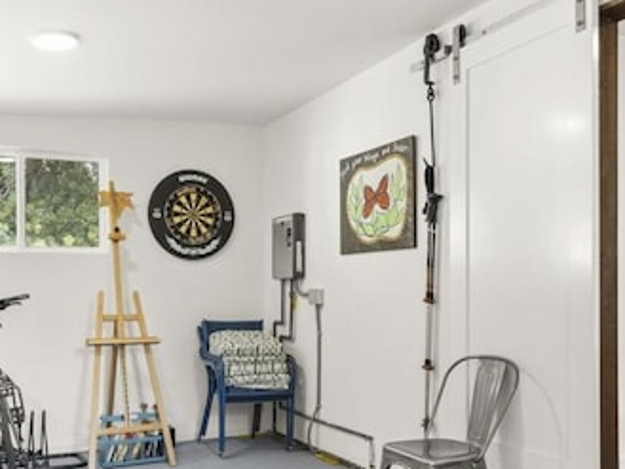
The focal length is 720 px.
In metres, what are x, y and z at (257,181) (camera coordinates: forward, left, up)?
(6.22, 0.48, 0.45)

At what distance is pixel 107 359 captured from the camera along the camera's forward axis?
17.9 feet

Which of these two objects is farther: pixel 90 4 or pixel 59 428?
pixel 59 428

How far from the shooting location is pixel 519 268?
3419 millimetres

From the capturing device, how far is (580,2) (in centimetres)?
317

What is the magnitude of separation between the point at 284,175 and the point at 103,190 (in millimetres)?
1427

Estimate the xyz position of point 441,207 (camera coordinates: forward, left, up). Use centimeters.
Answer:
(397, -69, 14)

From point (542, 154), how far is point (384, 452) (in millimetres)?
1525

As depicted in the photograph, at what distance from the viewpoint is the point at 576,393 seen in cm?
309

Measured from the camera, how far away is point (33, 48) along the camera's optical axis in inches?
160

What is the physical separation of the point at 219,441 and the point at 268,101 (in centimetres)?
256

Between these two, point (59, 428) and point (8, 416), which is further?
point (59, 428)

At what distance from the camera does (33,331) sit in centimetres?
531

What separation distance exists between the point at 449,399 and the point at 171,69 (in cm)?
260

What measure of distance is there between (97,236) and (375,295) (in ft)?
7.95

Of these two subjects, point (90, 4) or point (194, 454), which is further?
point (194, 454)

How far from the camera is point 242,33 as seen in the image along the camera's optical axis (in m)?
3.99

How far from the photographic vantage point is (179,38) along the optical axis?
4036mm

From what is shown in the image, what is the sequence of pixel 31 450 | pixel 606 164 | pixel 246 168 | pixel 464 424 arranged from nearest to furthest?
1. pixel 606 164
2. pixel 464 424
3. pixel 31 450
4. pixel 246 168

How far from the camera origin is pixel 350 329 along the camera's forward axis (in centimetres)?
485

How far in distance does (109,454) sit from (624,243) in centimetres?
362

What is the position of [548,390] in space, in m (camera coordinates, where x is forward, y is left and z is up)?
(3.24, -1.05, -0.70)

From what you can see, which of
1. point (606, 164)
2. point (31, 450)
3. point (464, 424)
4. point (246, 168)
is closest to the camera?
point (606, 164)
